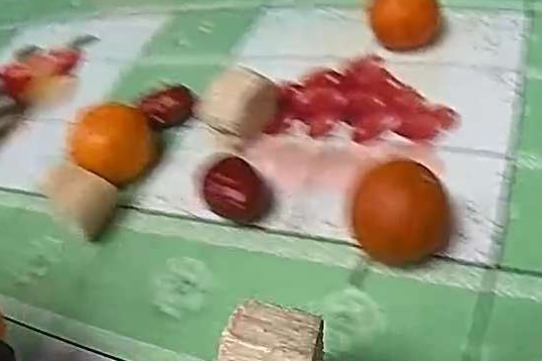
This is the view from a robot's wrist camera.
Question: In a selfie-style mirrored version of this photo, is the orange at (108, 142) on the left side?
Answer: no

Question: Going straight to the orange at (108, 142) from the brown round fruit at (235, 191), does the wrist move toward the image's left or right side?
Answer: left

